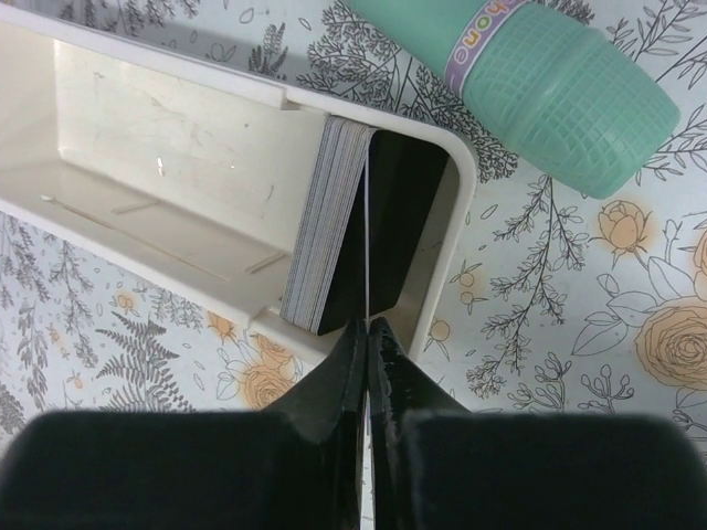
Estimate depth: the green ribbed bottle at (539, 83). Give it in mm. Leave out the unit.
141
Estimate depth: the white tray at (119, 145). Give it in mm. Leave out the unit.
277
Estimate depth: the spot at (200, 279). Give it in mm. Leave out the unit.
213
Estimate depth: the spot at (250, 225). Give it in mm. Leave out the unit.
256
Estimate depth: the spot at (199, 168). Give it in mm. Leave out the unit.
258
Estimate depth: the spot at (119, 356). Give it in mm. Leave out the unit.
345
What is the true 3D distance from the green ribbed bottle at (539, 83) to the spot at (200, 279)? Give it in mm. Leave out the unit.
155
